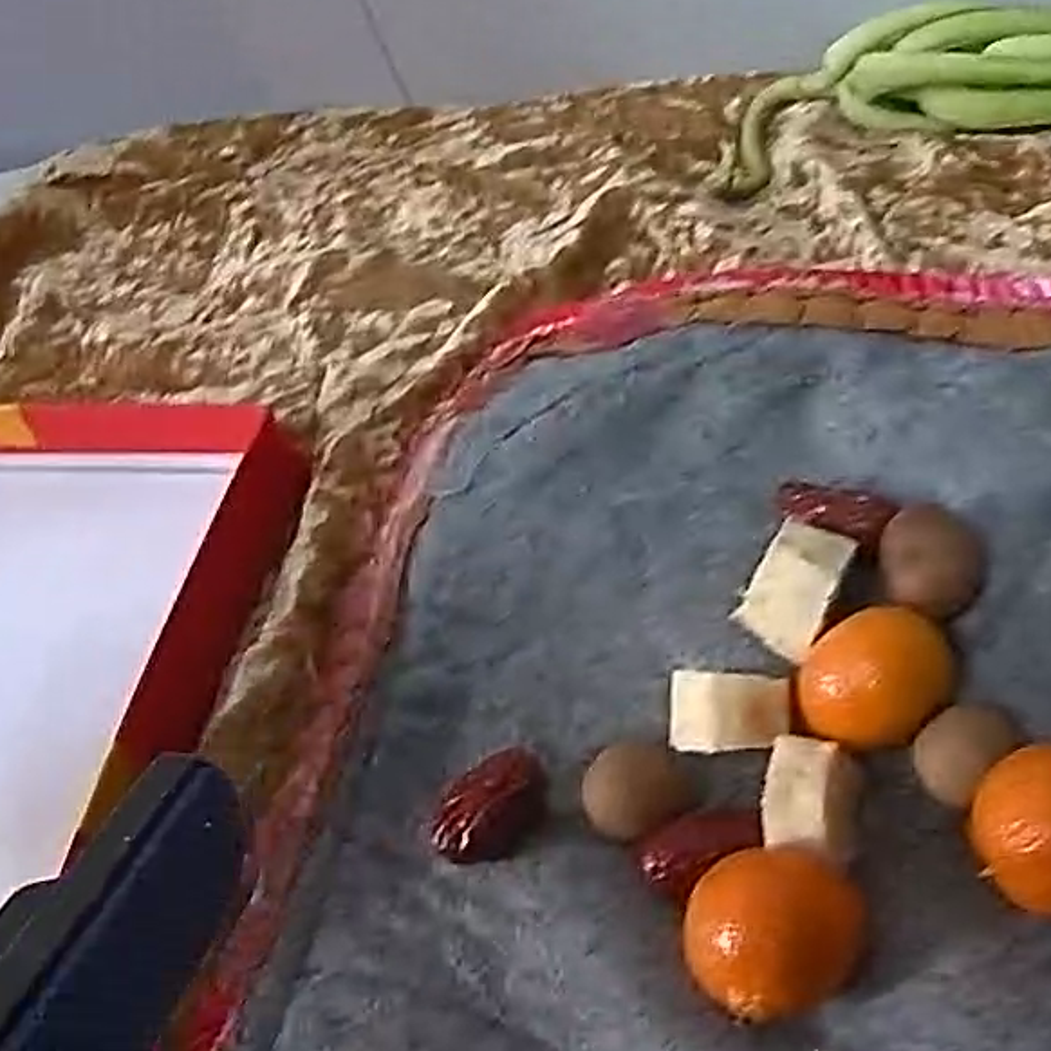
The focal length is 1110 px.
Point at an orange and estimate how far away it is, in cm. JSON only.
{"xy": [766, 923], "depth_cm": 19.6}
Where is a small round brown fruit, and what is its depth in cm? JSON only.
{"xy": [927, 557], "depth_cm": 24.2}
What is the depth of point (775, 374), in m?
0.30
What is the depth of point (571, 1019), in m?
0.21
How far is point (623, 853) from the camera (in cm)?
23.5
